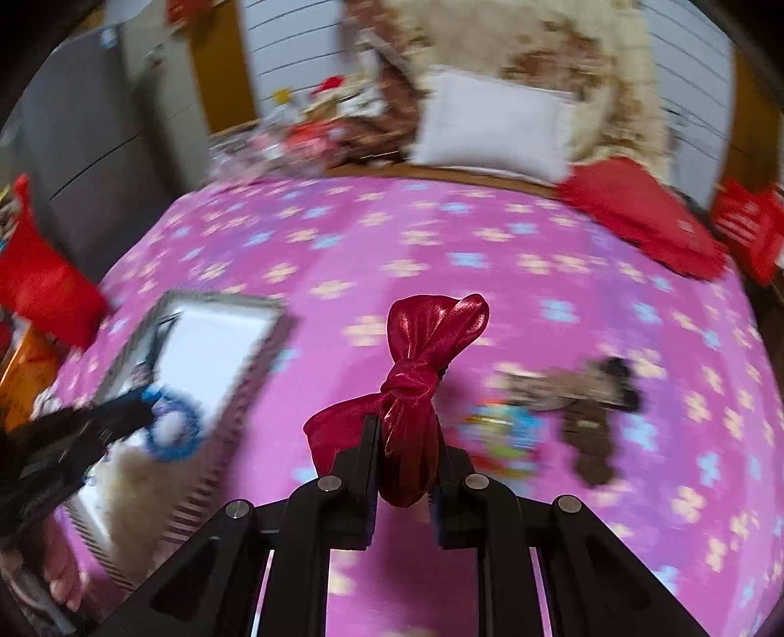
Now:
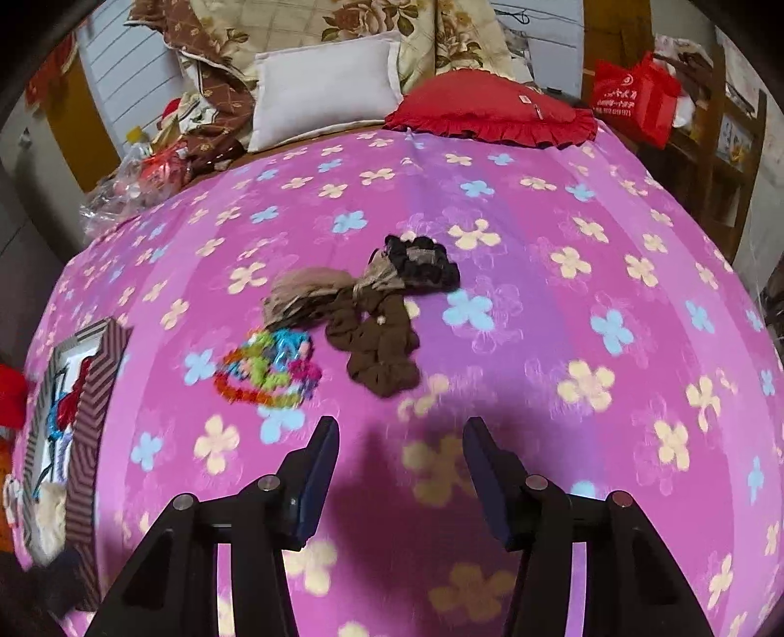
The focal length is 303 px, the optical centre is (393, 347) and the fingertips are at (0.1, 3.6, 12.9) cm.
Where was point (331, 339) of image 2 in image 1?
[566, 434]
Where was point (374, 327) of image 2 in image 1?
[588, 430]
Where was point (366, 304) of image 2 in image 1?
[581, 406]
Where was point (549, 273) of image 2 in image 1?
[684, 413]
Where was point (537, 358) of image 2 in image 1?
[668, 479]
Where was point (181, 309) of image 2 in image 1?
[375, 330]
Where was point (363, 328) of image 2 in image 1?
[580, 428]
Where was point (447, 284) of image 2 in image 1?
[635, 409]
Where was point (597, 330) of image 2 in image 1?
[700, 466]
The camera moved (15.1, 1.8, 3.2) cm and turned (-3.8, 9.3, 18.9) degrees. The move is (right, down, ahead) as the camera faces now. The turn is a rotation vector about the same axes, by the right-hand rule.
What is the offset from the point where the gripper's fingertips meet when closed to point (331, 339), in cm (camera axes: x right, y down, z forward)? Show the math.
In image 1: (566, 434)
Lens distortion: too large to triangulate
Estimated depth ≈ 19.5 cm
Right of the camera = (x - centre x) * depth / focal length = (331 - 393) * 19.5 / 303 = -4.0 cm
Down from the camera = (y - centre y) * depth / focal length = (339 - 347) * 19.5 / 303 = -0.5 cm
Offset = (right, down, depth) - fingertips = (-4.0, -0.5, 19.5) - (0.1, 3.6, 12.9) = (-4.1, -4.1, 6.6) cm
Would closing now pinch that exact spot? no
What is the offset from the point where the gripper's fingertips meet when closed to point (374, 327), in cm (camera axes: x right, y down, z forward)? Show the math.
In image 1: (588, 430)
Lens distortion: too large to triangulate
Estimated depth ≈ 18.8 cm
Right of the camera = (x - centre x) * depth / focal length = (374 - 393) * 18.8 / 303 = -1.2 cm
Down from the camera = (y - centre y) * depth / focal length = (327 - 347) * 18.8 / 303 = -1.2 cm
Offset = (right, down, depth) - fingertips = (-1.2, -1.2, 18.8) - (0.1, 3.6, 12.9) = (-1.3, -4.8, 5.9) cm
Would closing now pinch that exact spot? no
